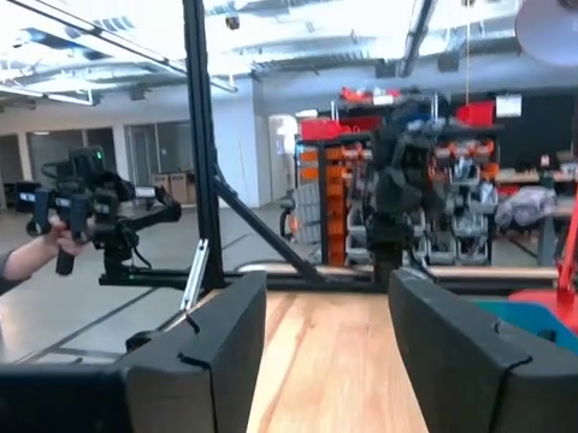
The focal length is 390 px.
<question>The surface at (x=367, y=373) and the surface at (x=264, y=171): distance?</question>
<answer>15.7 ft</answer>
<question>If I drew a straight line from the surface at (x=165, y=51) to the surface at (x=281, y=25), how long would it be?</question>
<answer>5.0 ft</answer>
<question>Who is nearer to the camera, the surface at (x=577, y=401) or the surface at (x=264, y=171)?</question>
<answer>The surface at (x=577, y=401)</answer>
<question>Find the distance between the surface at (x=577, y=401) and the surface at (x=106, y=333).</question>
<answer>9.6 ft</answer>
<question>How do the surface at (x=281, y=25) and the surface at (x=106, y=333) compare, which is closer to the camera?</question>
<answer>The surface at (x=106, y=333)</answer>
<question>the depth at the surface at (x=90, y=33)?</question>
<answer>13.3 ft</answer>
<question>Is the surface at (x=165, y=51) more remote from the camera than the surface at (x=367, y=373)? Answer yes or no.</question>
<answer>Yes</answer>
